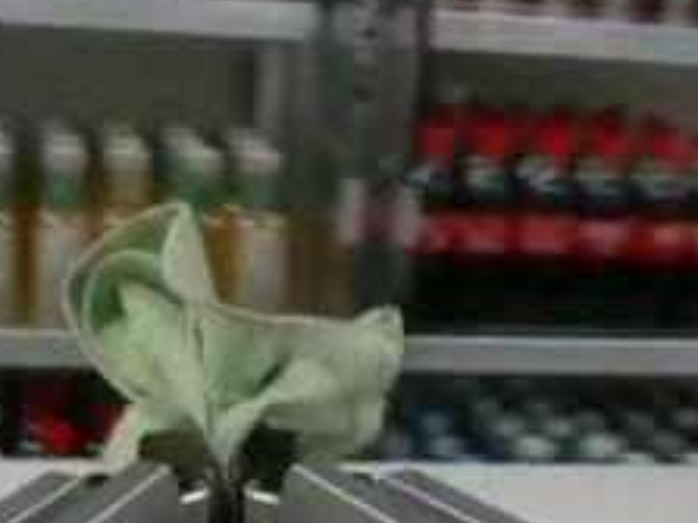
<question>I want to know how far the spot at pixel (x=173, y=183) is from the camera. Measure in m. Reply in plain English.</question>
<answer>It's roughly 1.109 m from the lens.</answer>
<question>What distance is there between the spot at pixel (x=298, y=95) and the spot at pixel (x=248, y=214) (m)? Reply in plain English.</question>
<answer>I get 0.156 m.</answer>
<question>Compute the depth of the spot at pixel (x=17, y=29) in camera coordinates. Measure in m. Reply in plain English.</question>
<answer>It's roughly 1.287 m from the lens.</answer>
<question>Camera distance of the spot at pixel (x=511, y=239) (m)? Reply in plain English.</question>
<answer>Depth: 1.229 m.</answer>
<question>depth from camera for the spot at pixel (x=289, y=164)
Measure in m. Reply in plain English.</question>
<answer>I'd say 1.145 m.</answer>
<question>distance from camera to the spot at pixel (x=298, y=95) (m)? Reply in plain English.</question>
<answer>Roughly 1.179 m from the viewpoint.</answer>
